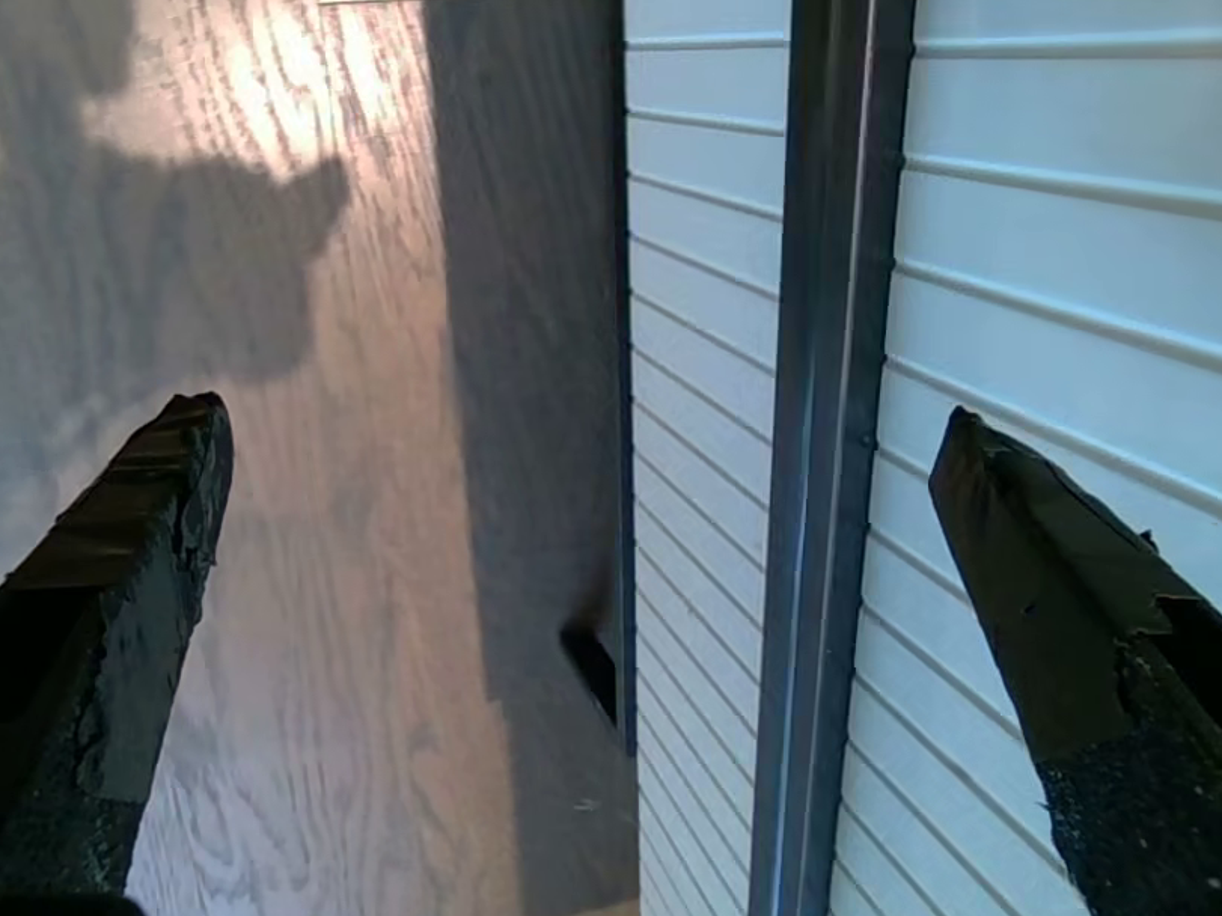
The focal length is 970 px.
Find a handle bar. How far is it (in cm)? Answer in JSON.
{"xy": [824, 395], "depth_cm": 21.9}
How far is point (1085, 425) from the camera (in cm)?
16.1
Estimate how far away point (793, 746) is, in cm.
26.2
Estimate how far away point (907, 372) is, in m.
0.21
